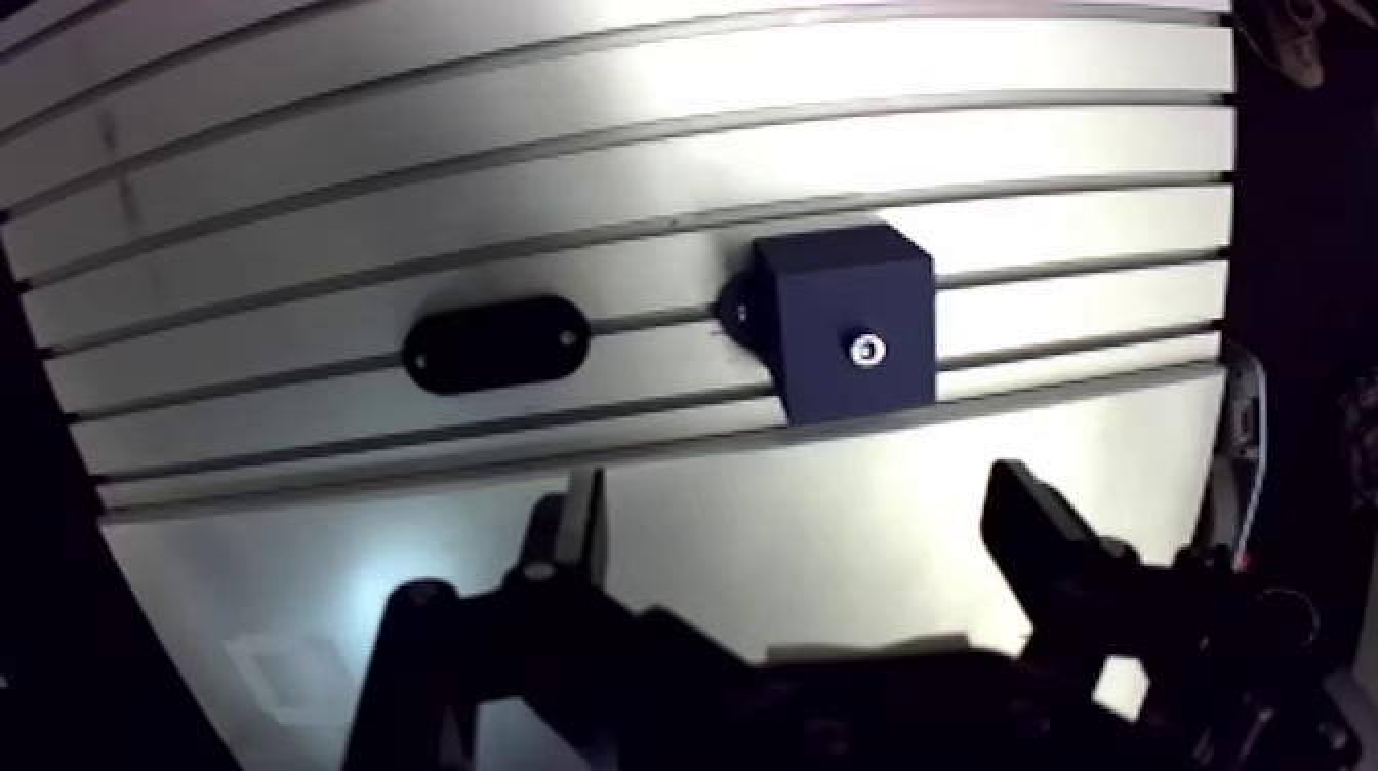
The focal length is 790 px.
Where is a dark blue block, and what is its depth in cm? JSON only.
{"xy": [841, 329], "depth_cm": 35.2}
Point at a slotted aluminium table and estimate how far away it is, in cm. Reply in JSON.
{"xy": [614, 126], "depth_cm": 37.7}
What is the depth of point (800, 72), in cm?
36.7
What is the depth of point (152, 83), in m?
0.353
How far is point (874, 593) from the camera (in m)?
0.495
